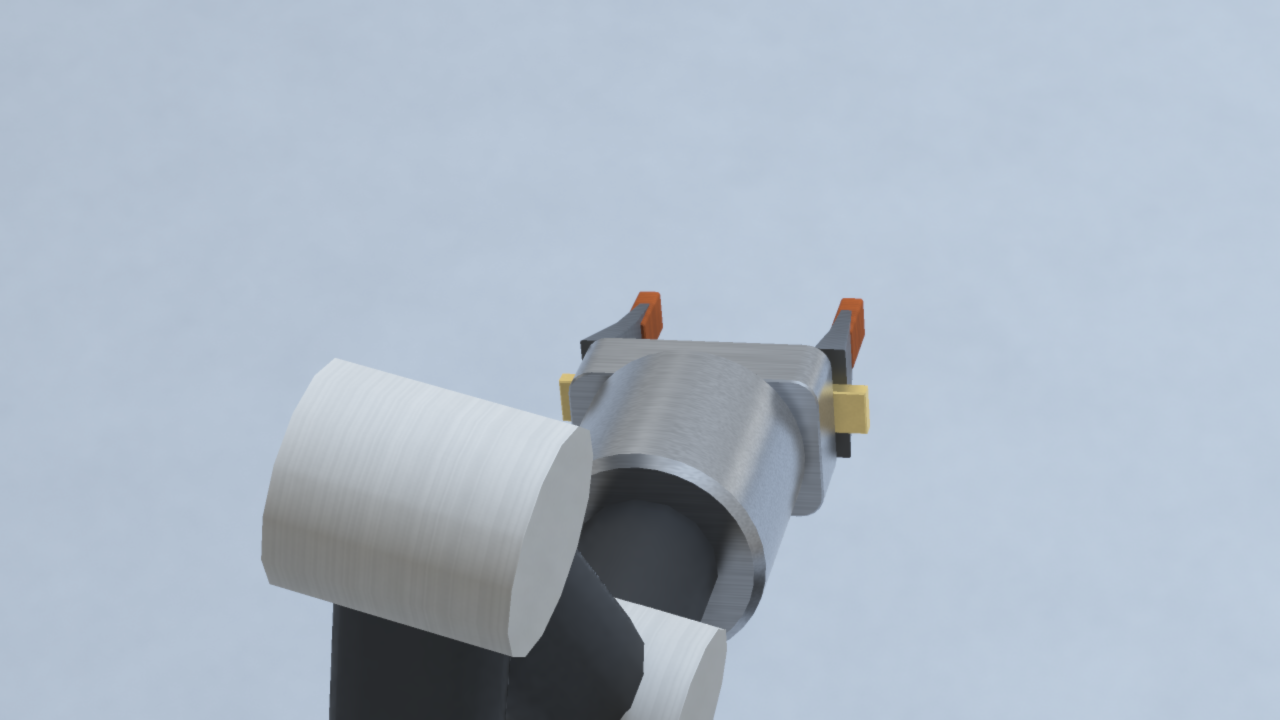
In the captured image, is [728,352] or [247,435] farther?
[247,435]

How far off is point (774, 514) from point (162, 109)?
80.8 centimetres

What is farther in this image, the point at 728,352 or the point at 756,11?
the point at 756,11

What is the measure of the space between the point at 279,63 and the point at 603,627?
36.94 inches

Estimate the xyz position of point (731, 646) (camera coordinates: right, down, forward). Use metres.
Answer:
(0.042, 0.131, 1.427)

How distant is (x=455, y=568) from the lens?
2.318ft

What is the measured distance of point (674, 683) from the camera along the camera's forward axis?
837 mm

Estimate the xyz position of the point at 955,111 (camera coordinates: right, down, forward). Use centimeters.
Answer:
(16.9, -13.3, 167.9)

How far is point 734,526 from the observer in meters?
0.914

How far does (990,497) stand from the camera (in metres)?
1.493

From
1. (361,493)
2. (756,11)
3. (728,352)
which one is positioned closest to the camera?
(361,493)

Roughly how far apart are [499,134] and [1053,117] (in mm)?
297

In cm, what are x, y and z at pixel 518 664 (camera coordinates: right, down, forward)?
(-3.0, 7.6, 77.8)

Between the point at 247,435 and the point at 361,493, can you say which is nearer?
the point at 361,493

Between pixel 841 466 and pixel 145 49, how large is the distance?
0.468 metres

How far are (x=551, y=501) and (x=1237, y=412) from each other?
874 mm

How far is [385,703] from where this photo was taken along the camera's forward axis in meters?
0.746

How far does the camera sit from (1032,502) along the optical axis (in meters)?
1.491

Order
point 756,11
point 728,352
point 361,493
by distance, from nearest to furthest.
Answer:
point 361,493 → point 728,352 → point 756,11

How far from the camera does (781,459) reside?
950 mm

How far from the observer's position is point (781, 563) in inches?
57.54

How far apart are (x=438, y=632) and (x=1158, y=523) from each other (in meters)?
0.814

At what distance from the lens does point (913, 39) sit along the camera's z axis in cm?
171.8
